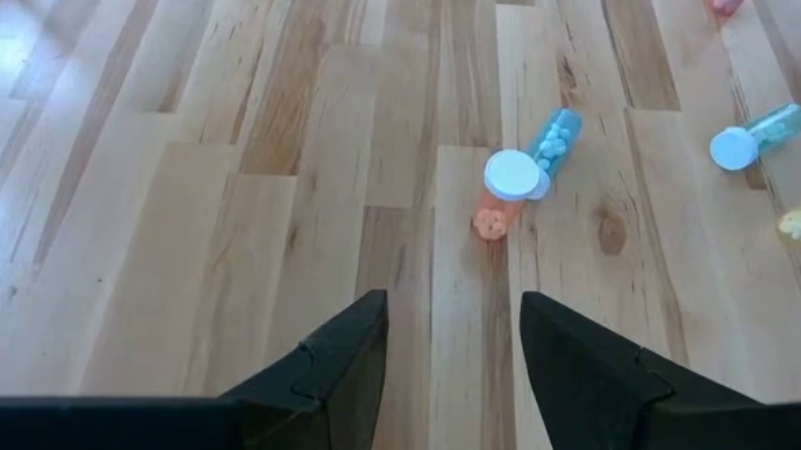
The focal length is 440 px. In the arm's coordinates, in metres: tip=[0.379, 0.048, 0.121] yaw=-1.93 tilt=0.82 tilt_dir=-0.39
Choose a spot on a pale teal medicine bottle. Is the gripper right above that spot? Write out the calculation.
Pale teal medicine bottle: at (740, 143)
Going straight down, the gripper lands at: (436, 391)
Error right in the picture ≈ 0.196 m
Error up in the picture ≈ 0.146 m
Picture right, in the arm's axes = (cos(yaw), sin(yaw)) = (cos(-1.93), sin(-1.93)) = (-0.352, -0.936)
Picture up, in the arm's axes = (-sin(yaw), cos(yaw)) = (0.936, -0.352)
Move = error right × picture right + error up × picture up = 0.196 × (-0.352, -0.936) + 0.146 × (0.936, -0.352) = (0.068, -0.235) m
Goal = tip + move = (0.379, 0.048) + (0.068, -0.235) = (0.447, -0.187) m
Distance to move = √(0.068² + (-0.235)²) = 0.245 m
Lined up (within 0.02 m)? 0.245 ≥ 0.02, so no
